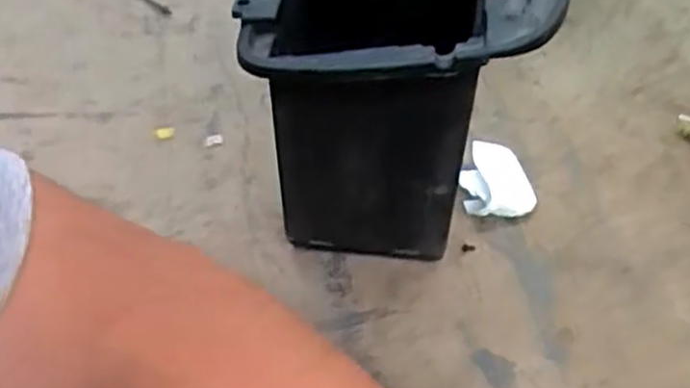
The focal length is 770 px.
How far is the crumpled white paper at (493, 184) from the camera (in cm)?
97.4
